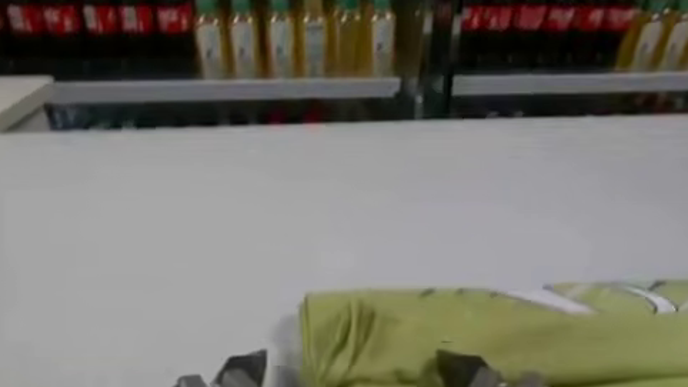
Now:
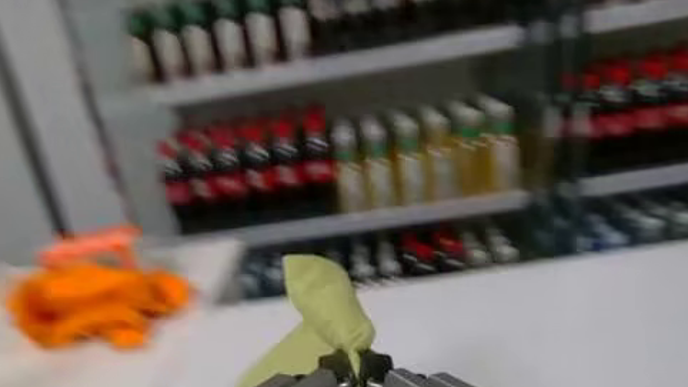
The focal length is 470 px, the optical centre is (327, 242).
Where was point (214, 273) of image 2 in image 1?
[2, 107]
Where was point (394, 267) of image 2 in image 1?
hidden
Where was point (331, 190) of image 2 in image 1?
[185, 48]
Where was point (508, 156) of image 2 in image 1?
[385, 36]
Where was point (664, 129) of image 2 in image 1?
[539, 32]
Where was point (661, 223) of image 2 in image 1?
hidden
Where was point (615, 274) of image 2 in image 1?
[449, 137]
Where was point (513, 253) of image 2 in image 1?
hidden
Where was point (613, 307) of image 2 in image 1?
[435, 163]
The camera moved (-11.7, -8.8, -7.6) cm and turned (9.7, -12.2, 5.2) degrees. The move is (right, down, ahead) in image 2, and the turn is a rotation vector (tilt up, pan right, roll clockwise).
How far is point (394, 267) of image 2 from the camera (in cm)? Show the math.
In image 1: hidden, so can't triangulate
Estimated depth ≈ 119.9 cm
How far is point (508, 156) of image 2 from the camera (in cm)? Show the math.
In image 1: (385, 36)
Lens distortion: small
Without the rotation = (385, 36) rotated by (-9.7, 12.2, -5.2) degrees = (469, 110)
Shift in y = 110 - 156 = -46 px
Pixels from centre = 110 - 242 = -132 px
Depth = (focal length × move down - pixels from centre × move ahead) / shift = (470 × (-8.8) - (-132) × (-7.6)) / (-46) = (-4136 - 1003.2) / (-46) = -5139.2 / (-46) = 111.7 cm
